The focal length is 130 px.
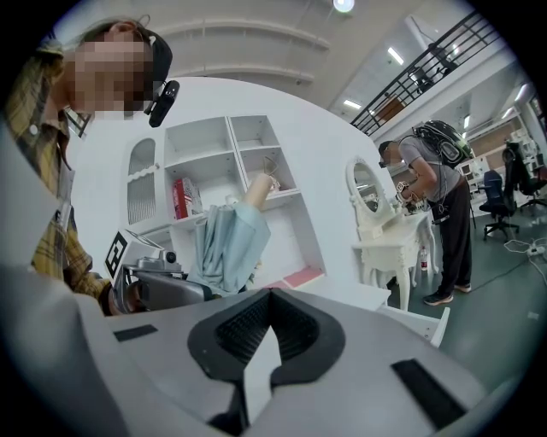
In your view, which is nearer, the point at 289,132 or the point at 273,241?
the point at 273,241

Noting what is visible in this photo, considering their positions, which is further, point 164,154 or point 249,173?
point 249,173

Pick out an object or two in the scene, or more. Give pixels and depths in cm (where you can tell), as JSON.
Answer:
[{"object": "white dressing table", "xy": [389, 230], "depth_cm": 97.2}, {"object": "backpack", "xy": [444, 143]}]

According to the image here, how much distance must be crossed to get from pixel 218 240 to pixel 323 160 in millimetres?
1284

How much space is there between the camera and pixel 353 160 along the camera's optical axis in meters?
1.145

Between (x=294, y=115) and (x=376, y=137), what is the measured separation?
3.116m

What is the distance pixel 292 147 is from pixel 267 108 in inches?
21.23

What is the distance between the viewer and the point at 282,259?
0.841 metres

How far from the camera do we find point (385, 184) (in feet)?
4.501

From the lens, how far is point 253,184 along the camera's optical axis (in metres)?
0.169

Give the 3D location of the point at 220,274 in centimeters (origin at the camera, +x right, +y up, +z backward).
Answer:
(-4.5, -4.4, -10.2)

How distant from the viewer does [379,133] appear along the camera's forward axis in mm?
2422

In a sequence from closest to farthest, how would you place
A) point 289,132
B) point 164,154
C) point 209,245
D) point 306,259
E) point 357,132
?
point 209,245 → point 164,154 → point 306,259 → point 289,132 → point 357,132

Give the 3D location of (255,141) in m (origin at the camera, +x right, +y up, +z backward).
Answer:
(-0.141, 0.661, -0.937)

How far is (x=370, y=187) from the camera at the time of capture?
127.2 centimetres

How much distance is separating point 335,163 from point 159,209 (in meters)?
1.422

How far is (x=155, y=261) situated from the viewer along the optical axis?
0.425 ft

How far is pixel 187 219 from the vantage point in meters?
0.528
